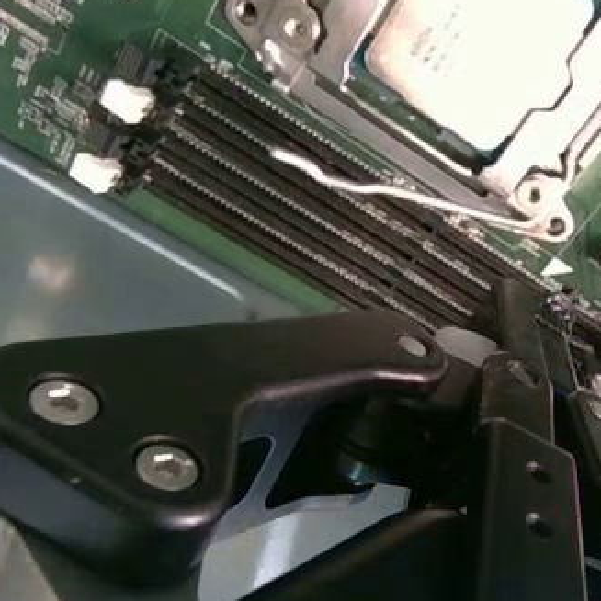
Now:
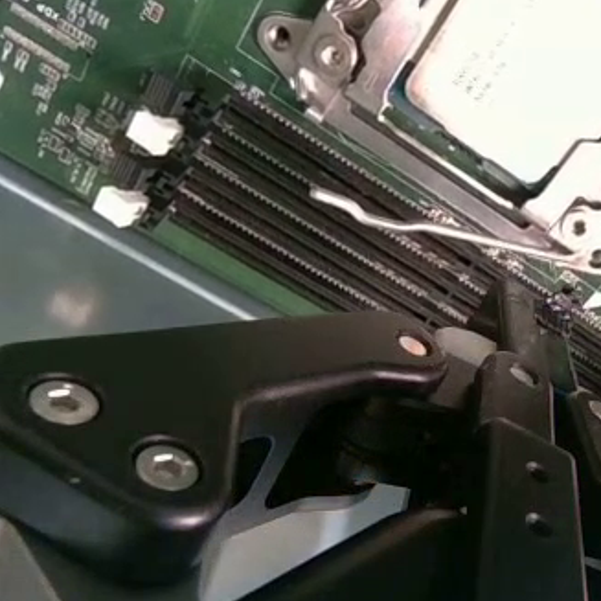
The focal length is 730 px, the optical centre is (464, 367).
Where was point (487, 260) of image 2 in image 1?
[449, 227]
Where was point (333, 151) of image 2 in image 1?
[299, 122]
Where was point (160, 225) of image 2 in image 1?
[135, 192]
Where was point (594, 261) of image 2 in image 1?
[551, 229]
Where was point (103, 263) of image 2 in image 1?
[81, 230]
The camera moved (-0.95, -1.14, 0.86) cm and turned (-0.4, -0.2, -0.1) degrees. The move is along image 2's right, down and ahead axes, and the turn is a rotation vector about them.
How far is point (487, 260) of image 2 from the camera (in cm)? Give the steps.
In image 1: (449, 227)
Lens distortion: small
Without the rotation = (449, 227) rotated by (0.4, 0.2, 0.1) degrees = (452, 222)
Parallax in y = 222 − 260 = -38 px
Pixels from centre = 222 − 367 = -145 px
Depth = (focal length × move down − pixels from centre × move ahead) ÷ parallax = (730 × (-1.14) − (-145) × 0.86) ÷ (-38) = (-832.2 − (-124.7)) ÷ (-38) = -707.5 ÷ (-38) = 18.6 cm
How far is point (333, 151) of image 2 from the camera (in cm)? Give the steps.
In image 1: (299, 122)
Lens distortion: small
Without the rotation = (299, 122) rotated by (0.4, 0.2, 0.1) degrees = (302, 116)
Parallax in y = 116 − 151 = -35 px
Pixels from centre = 116 − 367 = -251 px
Depth = (focal length × move down − pixels from centre × move ahead) ÷ parallax = (730 × (-1.14) − (-251) × 0.86) ÷ (-35) = (-832.2 − (-215.86)) ÷ (-35) = -616.34 ÷ (-35) = 17.6 cm
